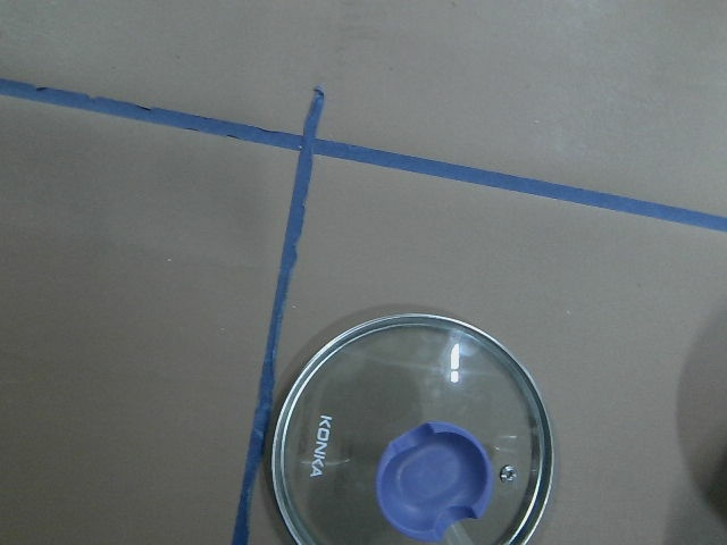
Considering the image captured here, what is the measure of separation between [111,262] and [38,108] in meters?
0.104

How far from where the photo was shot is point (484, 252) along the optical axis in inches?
13.47

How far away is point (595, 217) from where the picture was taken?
1.151ft

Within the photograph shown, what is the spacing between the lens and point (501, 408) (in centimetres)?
33.5

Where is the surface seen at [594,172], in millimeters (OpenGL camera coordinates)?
(154, 69, -352)

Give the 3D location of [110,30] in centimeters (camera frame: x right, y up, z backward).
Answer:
(-15.7, 15.2, -32.6)

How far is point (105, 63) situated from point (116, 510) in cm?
27.1

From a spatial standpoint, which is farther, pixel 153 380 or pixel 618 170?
pixel 618 170

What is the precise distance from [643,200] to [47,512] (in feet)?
1.384

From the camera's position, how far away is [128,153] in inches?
12.73

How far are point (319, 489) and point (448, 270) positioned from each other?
0.157 m

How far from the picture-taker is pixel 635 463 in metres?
0.345

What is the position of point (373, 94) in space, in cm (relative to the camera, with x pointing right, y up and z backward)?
(0.6, 11.6, -34.0)

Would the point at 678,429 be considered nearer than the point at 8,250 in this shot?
No

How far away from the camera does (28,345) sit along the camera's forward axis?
1.025ft

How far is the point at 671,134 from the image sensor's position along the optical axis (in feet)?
1.178

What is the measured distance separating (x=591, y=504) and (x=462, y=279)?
167mm

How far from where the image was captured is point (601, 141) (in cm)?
35.4

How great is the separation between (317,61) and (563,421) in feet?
0.921

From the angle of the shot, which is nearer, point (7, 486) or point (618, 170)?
point (7, 486)

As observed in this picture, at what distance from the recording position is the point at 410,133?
0.341 metres
